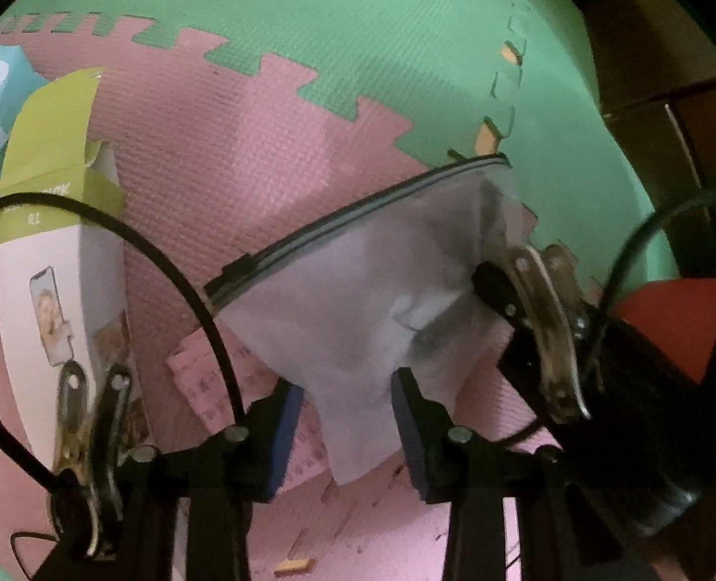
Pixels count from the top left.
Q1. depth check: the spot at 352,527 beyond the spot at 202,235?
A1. yes

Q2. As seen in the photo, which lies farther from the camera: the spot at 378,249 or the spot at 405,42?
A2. the spot at 405,42

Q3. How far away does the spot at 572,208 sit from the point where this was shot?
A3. roughly 20 cm

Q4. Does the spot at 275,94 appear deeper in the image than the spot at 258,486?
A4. yes

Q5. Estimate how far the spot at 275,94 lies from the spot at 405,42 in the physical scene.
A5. roughly 10 cm

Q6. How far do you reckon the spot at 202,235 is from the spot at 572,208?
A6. roughly 25 cm

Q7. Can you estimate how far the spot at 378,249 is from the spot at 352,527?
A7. roughly 16 cm

